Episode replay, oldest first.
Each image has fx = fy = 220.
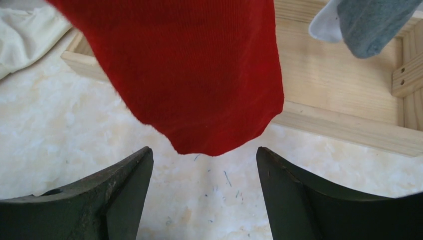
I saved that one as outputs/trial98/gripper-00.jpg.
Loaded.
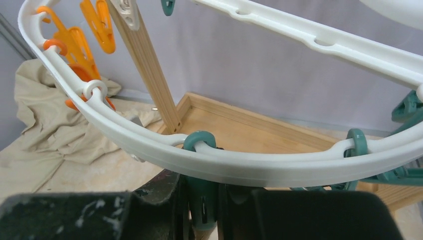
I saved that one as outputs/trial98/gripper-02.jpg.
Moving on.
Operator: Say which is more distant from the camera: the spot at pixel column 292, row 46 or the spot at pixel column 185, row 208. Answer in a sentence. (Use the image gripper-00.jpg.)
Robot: Measured from the camera, the farther of the spot at pixel column 292, row 46 and the spot at pixel column 185, row 208 is the spot at pixel column 292, row 46.
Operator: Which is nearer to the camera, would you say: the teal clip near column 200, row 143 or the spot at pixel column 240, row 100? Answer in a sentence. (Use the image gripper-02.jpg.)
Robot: Of the teal clip near column 200, row 143 and the spot at pixel column 240, row 100, the one in front from the camera's view is the teal clip near column 200, row 143.
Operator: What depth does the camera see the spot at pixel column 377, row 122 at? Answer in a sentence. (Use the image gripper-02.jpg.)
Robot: Looking through the camera, the spot at pixel column 377, row 122 is about 60.1 cm away.
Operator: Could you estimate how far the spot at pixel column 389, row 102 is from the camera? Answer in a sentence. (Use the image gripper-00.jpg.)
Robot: Relative to the camera, the spot at pixel column 389, row 102 sits at a depth of 34.3 cm.
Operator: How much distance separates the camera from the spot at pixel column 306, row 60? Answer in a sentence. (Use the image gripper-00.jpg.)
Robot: Seen from the camera, the spot at pixel column 306, row 60 lies at a depth of 38.2 cm.
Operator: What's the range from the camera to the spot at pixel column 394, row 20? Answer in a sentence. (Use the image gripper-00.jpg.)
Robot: The picture puts the spot at pixel column 394, row 20 at a depth of 17.2 cm.
